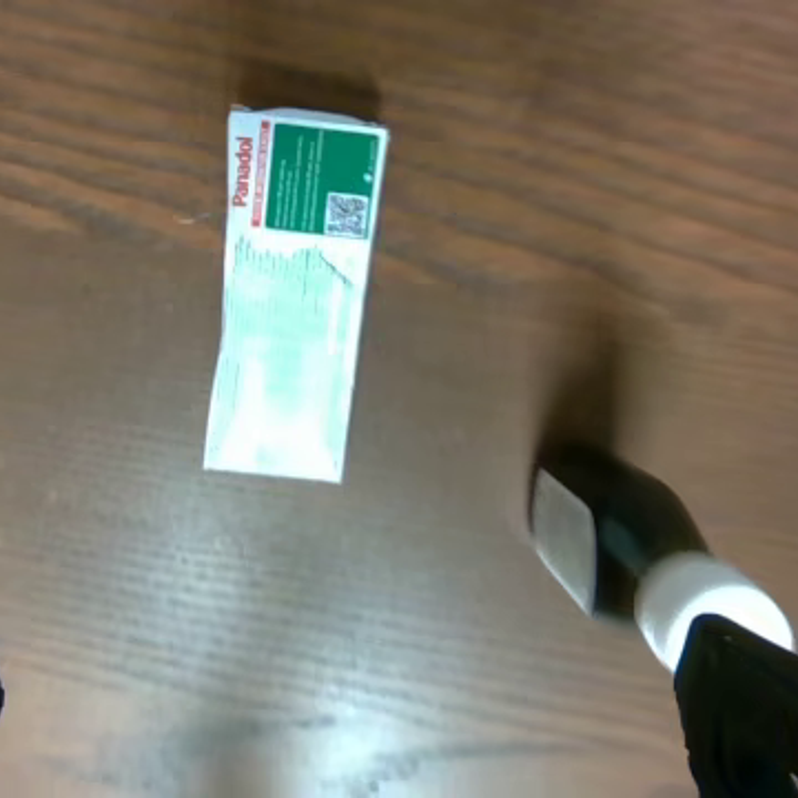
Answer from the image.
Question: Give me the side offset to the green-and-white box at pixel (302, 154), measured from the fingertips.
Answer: left: 6 mm

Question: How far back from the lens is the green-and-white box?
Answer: 228 mm

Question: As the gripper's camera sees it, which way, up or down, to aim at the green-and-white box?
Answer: up

